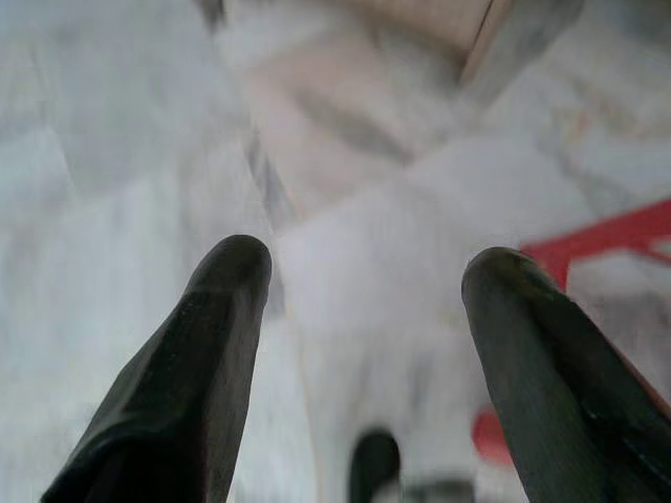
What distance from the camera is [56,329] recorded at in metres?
0.666

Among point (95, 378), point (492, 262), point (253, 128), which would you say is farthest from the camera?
point (253, 128)

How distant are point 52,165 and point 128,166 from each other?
145mm

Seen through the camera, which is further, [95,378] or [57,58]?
[57,58]

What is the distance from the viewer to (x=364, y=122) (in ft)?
2.638

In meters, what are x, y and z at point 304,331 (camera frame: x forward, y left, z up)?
(0.664, 0.056, -0.130)

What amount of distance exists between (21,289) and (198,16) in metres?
0.613

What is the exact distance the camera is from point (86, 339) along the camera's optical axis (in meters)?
0.662

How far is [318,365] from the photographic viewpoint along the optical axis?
65.0 centimetres

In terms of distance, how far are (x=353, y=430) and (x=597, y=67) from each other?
0.836m

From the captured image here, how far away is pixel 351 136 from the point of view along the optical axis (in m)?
0.792

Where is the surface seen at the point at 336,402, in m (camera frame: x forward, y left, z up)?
(0.635, 0.006, -0.232)

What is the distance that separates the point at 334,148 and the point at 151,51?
0.427m

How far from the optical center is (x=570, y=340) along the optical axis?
0.066 m

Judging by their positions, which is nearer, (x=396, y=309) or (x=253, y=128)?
(x=396, y=309)

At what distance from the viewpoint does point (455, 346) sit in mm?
662

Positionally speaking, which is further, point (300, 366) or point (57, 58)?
point (57, 58)

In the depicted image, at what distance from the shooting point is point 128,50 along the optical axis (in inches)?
33.28

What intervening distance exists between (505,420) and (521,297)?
2.7 cm

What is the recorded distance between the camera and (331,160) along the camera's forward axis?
0.771 meters

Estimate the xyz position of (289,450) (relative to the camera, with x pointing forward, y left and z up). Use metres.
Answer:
(0.616, 0.073, -0.294)

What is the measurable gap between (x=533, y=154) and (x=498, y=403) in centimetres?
82.3

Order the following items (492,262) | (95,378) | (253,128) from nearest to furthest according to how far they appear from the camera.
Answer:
1. (492,262)
2. (95,378)
3. (253,128)
